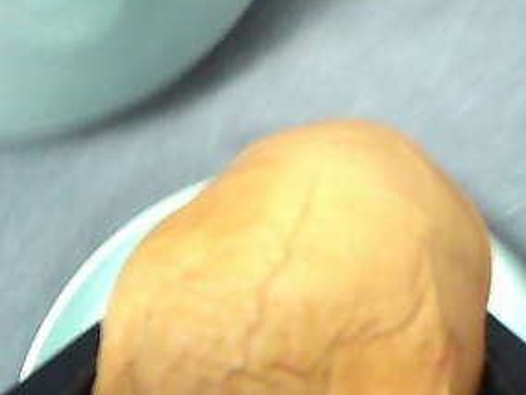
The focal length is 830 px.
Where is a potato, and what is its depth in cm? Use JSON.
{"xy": [292, 355], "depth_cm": 9.1}
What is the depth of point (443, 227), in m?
0.107
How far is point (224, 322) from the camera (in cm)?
9.4
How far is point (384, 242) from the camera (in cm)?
9.9
